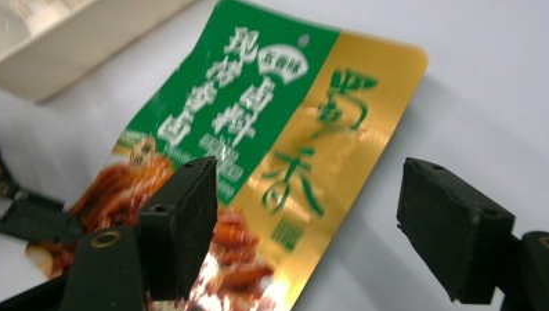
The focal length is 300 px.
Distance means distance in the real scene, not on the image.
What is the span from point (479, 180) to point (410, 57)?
0.268ft

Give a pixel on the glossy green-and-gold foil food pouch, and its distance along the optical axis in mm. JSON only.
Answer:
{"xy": [263, 138], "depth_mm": 189}

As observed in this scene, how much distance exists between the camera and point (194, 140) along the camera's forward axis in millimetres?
196

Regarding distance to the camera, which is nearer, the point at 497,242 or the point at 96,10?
the point at 497,242

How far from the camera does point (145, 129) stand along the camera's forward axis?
0.209 meters

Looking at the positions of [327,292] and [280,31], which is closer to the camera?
[327,292]

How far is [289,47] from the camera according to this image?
20.9 centimetres

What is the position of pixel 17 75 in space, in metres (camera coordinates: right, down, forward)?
(-0.191, -0.060, 0.224)

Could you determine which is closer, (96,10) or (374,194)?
(374,194)

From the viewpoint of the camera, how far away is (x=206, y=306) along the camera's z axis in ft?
0.518

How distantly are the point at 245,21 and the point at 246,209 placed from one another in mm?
143

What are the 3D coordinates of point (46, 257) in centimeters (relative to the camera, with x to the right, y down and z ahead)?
(-14.2, 6.4, 18.9)

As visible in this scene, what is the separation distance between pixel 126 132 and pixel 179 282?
0.171 m

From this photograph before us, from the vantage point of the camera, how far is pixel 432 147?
17.6 cm

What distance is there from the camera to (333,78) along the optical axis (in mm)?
192

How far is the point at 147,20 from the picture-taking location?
25.7 cm

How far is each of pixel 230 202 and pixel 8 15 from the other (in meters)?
0.313

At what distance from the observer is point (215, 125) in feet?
0.648
